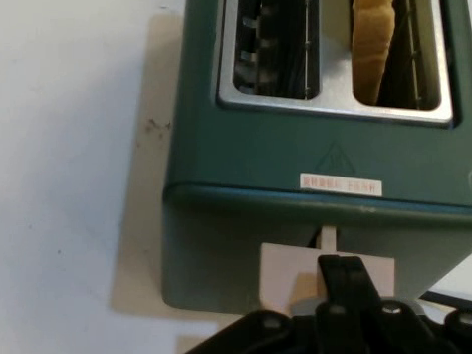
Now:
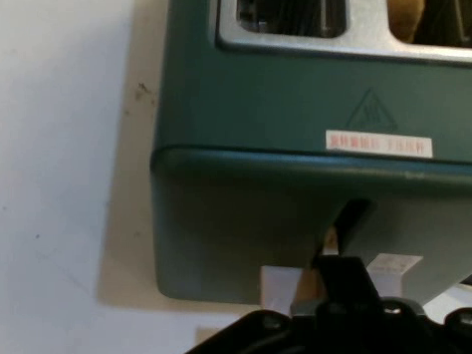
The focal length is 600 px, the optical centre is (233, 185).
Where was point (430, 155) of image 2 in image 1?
[380, 194]
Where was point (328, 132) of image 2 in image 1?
[301, 174]
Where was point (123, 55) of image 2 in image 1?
[136, 93]
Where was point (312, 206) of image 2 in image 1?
[289, 232]
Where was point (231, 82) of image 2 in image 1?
[227, 133]
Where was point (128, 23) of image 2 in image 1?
[141, 65]
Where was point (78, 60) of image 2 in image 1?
[96, 97]
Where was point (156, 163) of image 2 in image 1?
[167, 196]
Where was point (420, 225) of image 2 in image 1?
[377, 249]
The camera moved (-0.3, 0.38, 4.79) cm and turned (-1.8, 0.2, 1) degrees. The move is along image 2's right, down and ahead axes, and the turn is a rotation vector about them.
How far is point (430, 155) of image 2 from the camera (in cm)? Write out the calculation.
Match in image 1: (380, 194)
Lens distortion: small
Without the rotation = (380, 194) rotated by (1.8, -0.2, -1) degrees = (378, 173)
Parallax in x = 378 − 430 = -52 px
Pixels from centre = 378 − 233 = 145 px
Depth = (focal length × move right − pixels from centre × move ahead) / parallax = (600 × (-0.3) − 145 × 4.79) / (-52) = (-180 − 694.55) / (-52) = -874.55 / (-52) = 16.8 cm
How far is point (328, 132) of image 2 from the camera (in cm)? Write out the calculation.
Match in image 1: (301, 174)
Lens distortion: small
Without the rotation = (301, 174) rotated by (1.8, -0.2, -1) degrees = (299, 154)
Parallax in x = 299 − 328 = -29 px
Pixels from centre = 299 − 233 = 66 px
Depth = (focal length × move right − pixels from centre × move ahead) / parallax = (600 × (-0.3) − 66 × 4.79) / (-29) = (-180 − 316.14) / (-29) = -496.14 / (-29) = 17.1 cm
